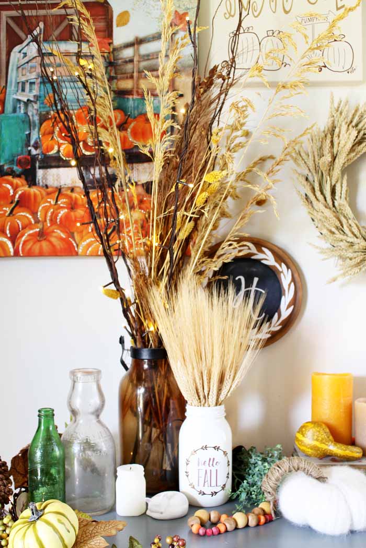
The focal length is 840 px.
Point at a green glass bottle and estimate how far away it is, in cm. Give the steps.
Pixel: (46, 461)
Edge pixels: (45, 407), (46, 499)
Size in the image = sqrt((46 - 45)^2 + (499 - 407)^2) = 92 px
Real size: about 15.2 cm
Distance = focal length * real size / size in the image = 840 * 15.2 / 92 = 138.8 cm
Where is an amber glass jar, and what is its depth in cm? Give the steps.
Pixel: (151, 418)
Edge pixels: (145, 349), (157, 491)
Size in the image = sqrt((157 - 145)^2 + (491 - 349)^2) = 143 px
Real size: about 25.9 cm
Distance = focal length * real size / size in the image = 840 * 25.9 / 143 = 152.1 cm
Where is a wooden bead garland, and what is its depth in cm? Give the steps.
Pixel: (228, 520)
Edge pixels: (169, 547), (272, 515)
Size in the image = sqrt((272 - 169)^2 + (547 - 515)^2) = 108 px
Real size: about 17.8 cm
Distance = focal length * real size / size in the image = 840 * 17.8 / 108 = 138.4 cm
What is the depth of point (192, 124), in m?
1.548
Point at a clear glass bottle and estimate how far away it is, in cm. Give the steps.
Pixel: (88, 447)
Edge pixels: (82, 369), (92, 514)
Size in the image = sqrt((92 - 82)^2 + (514 - 369)^2) = 145 px
Real size: about 25.1 cm
Distance = focal length * real size / size in the image = 840 * 25.1 / 145 = 145.4 cm
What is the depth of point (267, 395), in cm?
168.8
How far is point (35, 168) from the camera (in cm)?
168.0
